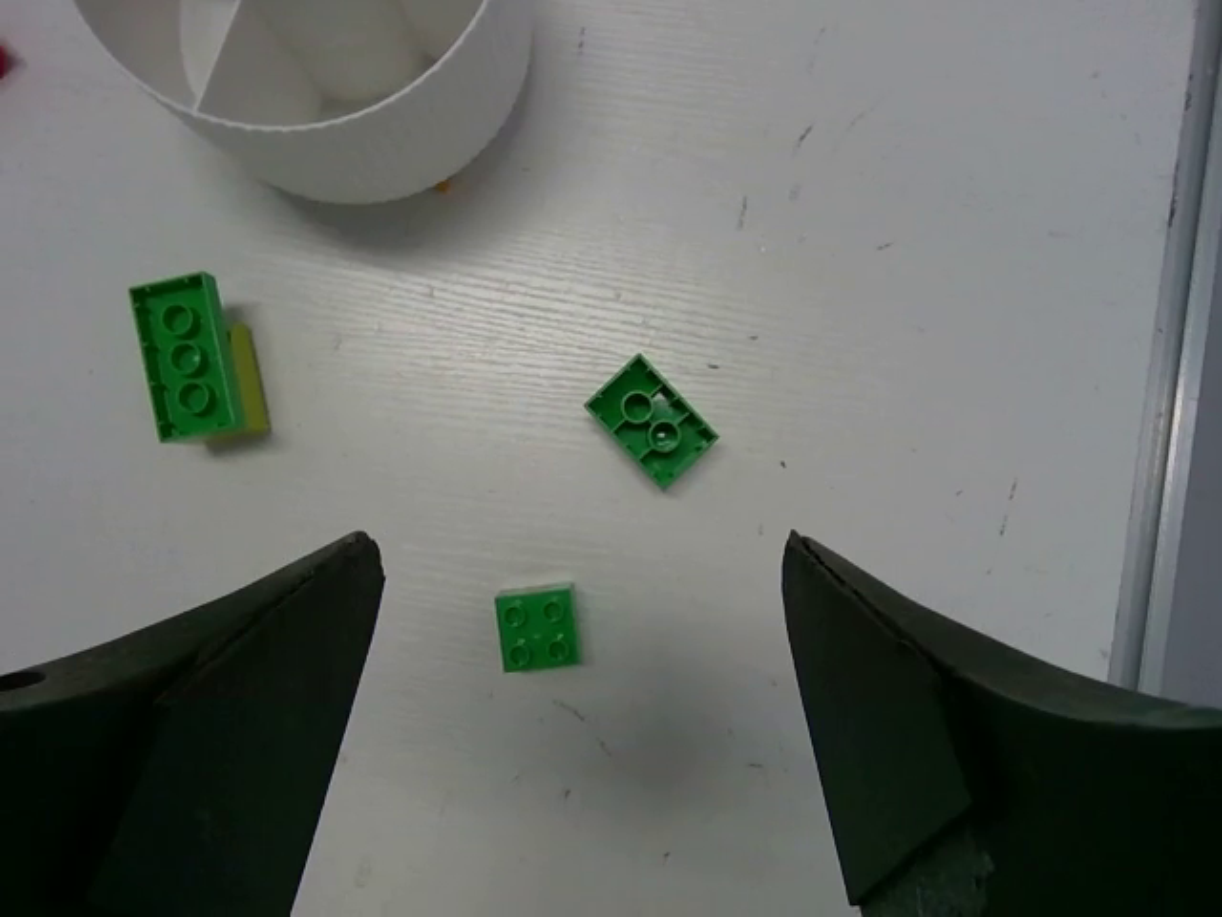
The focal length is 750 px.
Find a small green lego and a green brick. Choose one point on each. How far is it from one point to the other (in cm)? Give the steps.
Small green lego: at (638, 409), depth ≈ 31.2 cm
Green brick: at (180, 323), depth ≈ 30.0 cm
Offset in the image plane ≈ 18.9 cm
Depth offset = 31.2 - 30.0 = 1.2 cm
Straight-line distance = √(offset in the image plane² + depth offset²) = √(18.9² + 1.2²) = 18.9 cm
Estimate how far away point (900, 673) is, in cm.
9.0
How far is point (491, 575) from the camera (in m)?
0.325
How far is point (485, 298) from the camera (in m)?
0.326
